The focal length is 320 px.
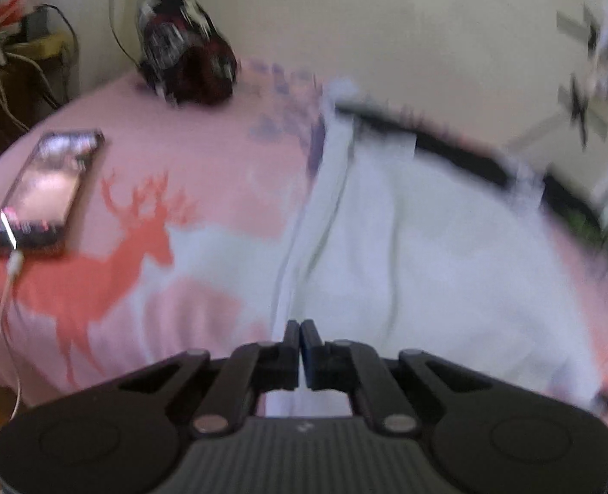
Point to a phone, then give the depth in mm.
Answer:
[46, 193], 194 mm

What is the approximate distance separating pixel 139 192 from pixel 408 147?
0.383 meters

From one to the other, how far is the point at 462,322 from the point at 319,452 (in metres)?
0.230

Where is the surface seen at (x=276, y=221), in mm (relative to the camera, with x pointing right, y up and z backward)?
(-22, 20, -257)

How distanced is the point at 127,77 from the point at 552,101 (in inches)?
34.55

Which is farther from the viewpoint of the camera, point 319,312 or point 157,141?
point 157,141

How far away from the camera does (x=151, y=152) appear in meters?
0.272

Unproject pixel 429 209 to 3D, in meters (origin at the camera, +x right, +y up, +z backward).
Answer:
(0.141, 0.042, -0.343)

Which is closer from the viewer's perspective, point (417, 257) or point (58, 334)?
point (58, 334)

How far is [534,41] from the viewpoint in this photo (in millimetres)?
453

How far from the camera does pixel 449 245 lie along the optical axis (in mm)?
309

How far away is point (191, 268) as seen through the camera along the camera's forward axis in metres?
0.201

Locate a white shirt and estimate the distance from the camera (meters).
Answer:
[418,251], 0.286 meters

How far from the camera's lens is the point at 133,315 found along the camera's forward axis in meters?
0.166

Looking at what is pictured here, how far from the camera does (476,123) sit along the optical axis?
61.7 cm

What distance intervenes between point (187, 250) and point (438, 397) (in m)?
0.186

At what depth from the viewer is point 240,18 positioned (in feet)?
1.634

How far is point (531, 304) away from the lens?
0.924 feet

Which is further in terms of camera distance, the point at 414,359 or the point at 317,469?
the point at 414,359
